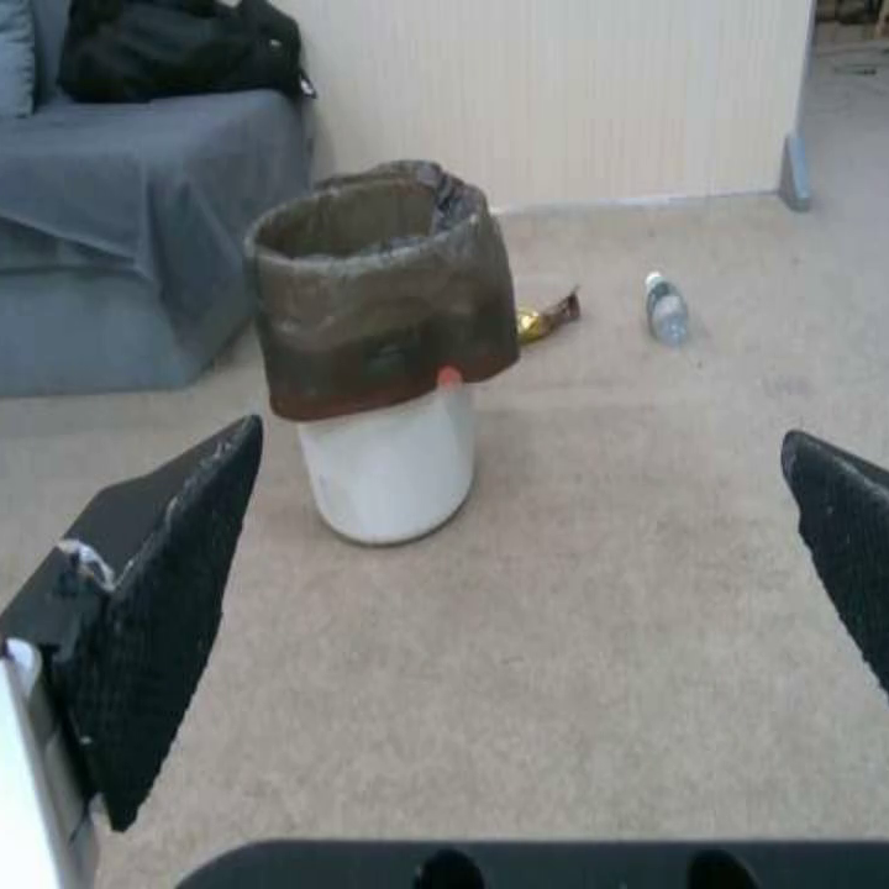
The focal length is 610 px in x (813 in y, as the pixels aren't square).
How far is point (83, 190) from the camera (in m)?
0.90
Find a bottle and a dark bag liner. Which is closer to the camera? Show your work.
Bottle: at (666, 304), depth ≈ 96.0 cm
Dark bag liner: at (382, 269), depth ≈ 55.2 cm
Depths: 55.2 < 96.0
Answer: dark bag liner
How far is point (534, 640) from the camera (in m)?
0.56
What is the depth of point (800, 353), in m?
0.88
